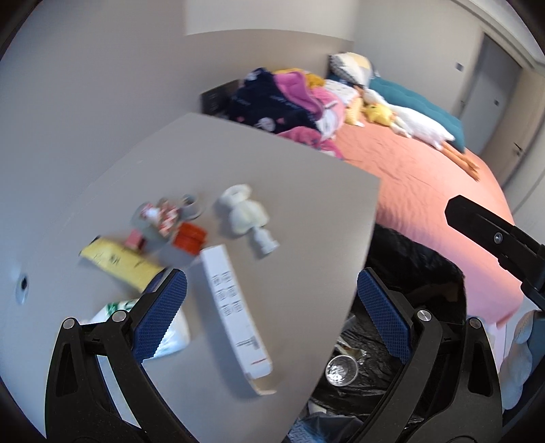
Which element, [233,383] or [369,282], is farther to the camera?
[233,383]

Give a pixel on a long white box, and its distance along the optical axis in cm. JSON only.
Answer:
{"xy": [234, 314], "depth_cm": 18.6}

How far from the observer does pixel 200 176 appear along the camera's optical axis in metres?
0.335

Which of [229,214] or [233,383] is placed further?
[229,214]

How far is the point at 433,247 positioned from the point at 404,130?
872 mm

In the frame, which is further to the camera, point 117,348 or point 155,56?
point 155,56

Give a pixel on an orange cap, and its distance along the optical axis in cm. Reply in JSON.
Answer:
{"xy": [190, 238], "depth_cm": 22.4}

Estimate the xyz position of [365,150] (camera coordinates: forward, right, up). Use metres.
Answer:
(0.947, 0.462, 0.331)

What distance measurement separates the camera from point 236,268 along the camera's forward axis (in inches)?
9.64

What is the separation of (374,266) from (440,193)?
753 millimetres

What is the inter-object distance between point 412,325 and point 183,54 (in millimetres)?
580

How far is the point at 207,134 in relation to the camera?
1.365 ft

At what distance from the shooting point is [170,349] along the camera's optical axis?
162 mm

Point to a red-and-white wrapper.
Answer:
[159, 215]

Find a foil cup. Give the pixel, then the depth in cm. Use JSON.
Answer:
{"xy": [342, 370], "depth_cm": 37.5}

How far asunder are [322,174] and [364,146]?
2.534 ft

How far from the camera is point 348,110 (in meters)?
1.122

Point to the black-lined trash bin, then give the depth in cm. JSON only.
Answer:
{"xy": [419, 269], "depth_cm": 40.4}

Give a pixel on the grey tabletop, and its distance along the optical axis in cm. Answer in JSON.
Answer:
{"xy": [290, 211], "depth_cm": 30.6}

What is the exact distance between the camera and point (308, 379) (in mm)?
170

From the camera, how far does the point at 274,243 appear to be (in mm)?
257

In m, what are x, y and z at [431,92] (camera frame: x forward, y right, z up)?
(1.748, 2.018, 1.582)

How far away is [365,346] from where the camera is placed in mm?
426
